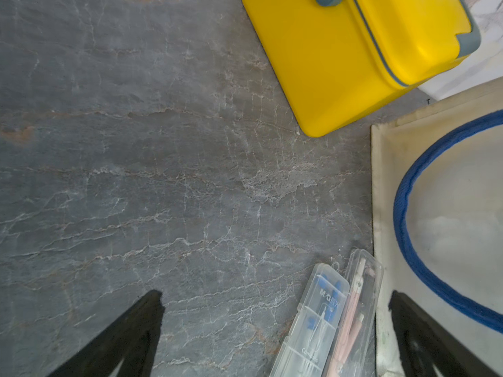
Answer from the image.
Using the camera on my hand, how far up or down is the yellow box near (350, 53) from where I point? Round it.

up: 3 inches

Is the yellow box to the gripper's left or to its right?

right

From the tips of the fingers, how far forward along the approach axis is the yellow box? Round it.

approximately 6 inches

